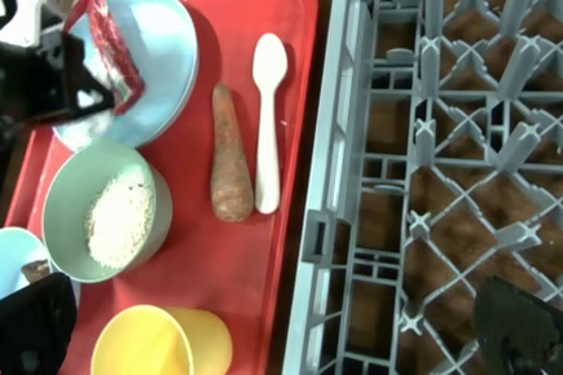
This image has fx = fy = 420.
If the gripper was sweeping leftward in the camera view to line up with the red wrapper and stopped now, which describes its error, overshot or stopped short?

stopped short

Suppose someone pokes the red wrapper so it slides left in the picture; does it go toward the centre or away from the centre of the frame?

away from the centre

